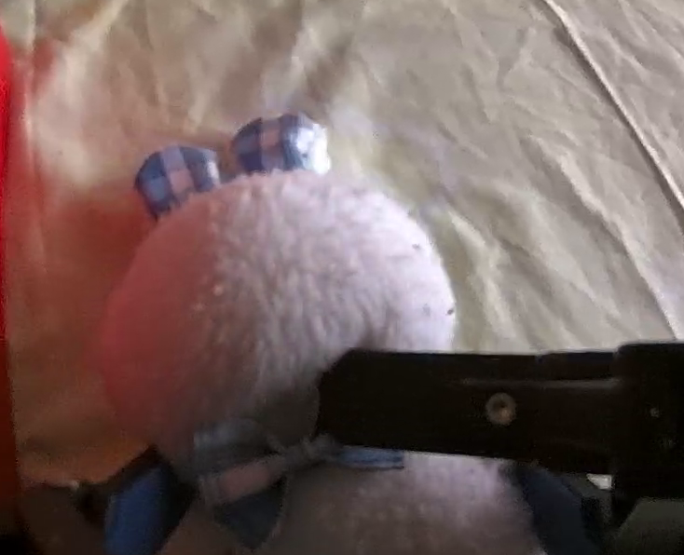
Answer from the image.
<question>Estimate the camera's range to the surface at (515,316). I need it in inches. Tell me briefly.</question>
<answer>Looks like 7.9 in.</answer>
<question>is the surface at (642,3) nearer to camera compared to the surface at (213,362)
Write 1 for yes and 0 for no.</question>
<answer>0</answer>
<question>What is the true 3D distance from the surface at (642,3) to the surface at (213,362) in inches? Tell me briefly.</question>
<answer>My estimate is 10.0 in.</answer>
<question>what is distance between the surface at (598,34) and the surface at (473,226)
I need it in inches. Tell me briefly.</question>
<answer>Looks like 4.4 in.</answer>
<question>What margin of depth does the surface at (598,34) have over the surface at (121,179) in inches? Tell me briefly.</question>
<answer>Around 1.4 in, I think.</answer>
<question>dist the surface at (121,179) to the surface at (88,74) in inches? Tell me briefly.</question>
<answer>My estimate is 2.1 in.</answer>
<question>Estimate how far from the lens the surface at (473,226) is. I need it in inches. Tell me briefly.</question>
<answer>Somewhere near 8.4 in.</answer>
